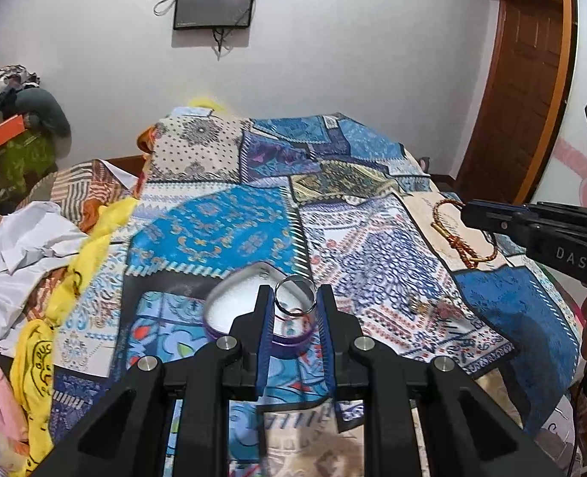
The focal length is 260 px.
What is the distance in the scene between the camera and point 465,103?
1.636 m

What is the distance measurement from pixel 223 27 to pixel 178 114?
0.794 m

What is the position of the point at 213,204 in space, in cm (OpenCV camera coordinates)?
(-12.0, -5.0, 38.0)

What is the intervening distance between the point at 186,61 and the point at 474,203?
1.474m

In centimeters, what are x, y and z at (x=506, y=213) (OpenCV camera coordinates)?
(14.4, -1.5, 13.3)

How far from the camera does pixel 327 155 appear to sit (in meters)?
0.718

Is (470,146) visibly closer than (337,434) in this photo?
No

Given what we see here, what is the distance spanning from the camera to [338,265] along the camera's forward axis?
0.322 meters

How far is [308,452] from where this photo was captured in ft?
0.469

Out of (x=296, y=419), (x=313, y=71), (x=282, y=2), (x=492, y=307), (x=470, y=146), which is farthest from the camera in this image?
(x=470, y=146)

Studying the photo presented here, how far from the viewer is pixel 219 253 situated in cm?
31.1

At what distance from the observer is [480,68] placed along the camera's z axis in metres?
1.423

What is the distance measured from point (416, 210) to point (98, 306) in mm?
487

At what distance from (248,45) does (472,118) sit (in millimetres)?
1879

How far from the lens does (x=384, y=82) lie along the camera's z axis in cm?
142.1

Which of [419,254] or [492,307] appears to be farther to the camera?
[419,254]

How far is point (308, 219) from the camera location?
37.7cm

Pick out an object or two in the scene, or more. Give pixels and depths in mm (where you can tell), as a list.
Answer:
- bracelet (457, 244)
- silver ring (296, 296)
- heart-shaped box (232, 307): 237 mm
- patchwork bedspread (219, 226): 349 mm
